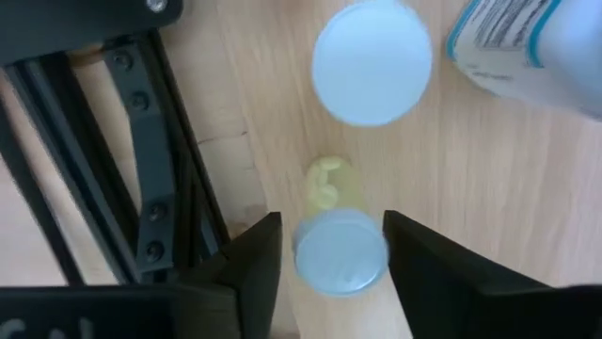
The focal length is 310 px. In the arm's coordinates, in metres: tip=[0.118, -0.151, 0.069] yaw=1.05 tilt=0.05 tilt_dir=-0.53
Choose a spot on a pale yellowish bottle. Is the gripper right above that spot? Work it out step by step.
Pale yellowish bottle: pixel (340, 244)
Going straight down, the gripper lands at: (332, 225)
Offset right in the picture ≈ 0.000 m
Offset up in the picture ≈ 0.010 m (measured parallel to the ground, though from here the point appears below the landing spot)
Picture right, in the arm's axes = (cos(yaw), sin(yaw)) = (cos(1.05), sin(1.05)) = (0.498, 0.867)
Picture up, in the arm's axes = (-sin(yaw), cos(yaw)) = (-0.867, 0.498)
Move = offset right × picture right + offset up × picture up = 0.000 × (0.498, 0.867) + 0.010 × (-0.867, 0.498) = (-0.009, 0.005) m
Goal = tip + move = (0.118, -0.151) + (-0.009, 0.005) = (0.109, -0.146) m
Length of the move = √((-0.009)² + 0.005²) = 0.010 m
Lined up (within 0.02 m)? 0.010 < 0.02, so yes
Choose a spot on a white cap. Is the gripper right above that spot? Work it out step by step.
White cap: pixel (372, 51)
Going straight down, the gripper lands at: (332, 225)
Offset right in the picture ≈ 0.004 m
Offset up in the picture ≈ 0.059 m
Picture right, in the arm's axes = (cos(yaw), sin(yaw)) = (cos(1.05), sin(1.05)) = (0.498, 0.867)
Picture up, in the arm's axes = (-sin(yaw), cos(yaw)) = (-0.867, 0.498)
Move = offset right × picture right + offset up × picture up = 0.004 × (0.498, 0.867) + 0.059 × (-0.867, 0.498) = (-0.049, 0.033) m
Goal = tip + move = (0.118, -0.151) + (-0.049, 0.033) = (0.069, -0.118) m
Length of the move = √((-0.049)² + 0.033²) = 0.059 m
Lined up (within 0.02 m)? 0.059 ≥ 0.02, so no
